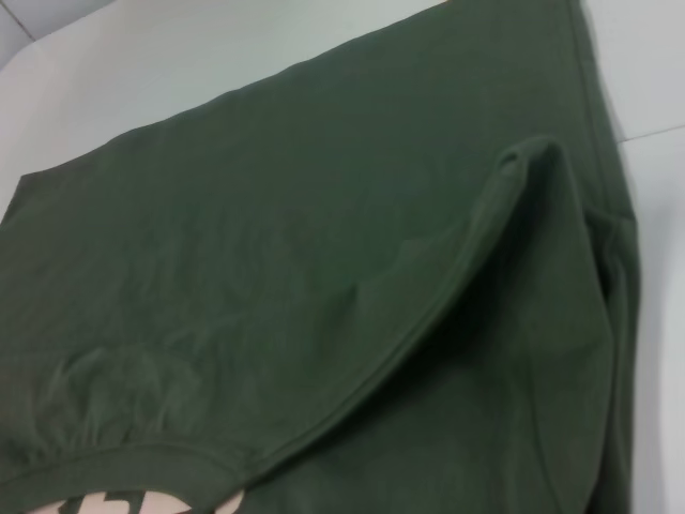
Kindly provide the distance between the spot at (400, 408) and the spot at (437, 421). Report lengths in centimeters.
2 centimeters
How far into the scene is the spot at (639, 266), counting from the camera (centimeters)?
26 centimeters
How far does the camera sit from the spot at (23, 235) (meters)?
0.57 meters
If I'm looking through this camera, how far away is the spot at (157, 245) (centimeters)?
45 centimeters
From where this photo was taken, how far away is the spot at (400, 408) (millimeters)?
265 millimeters
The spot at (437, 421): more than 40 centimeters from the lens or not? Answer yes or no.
No
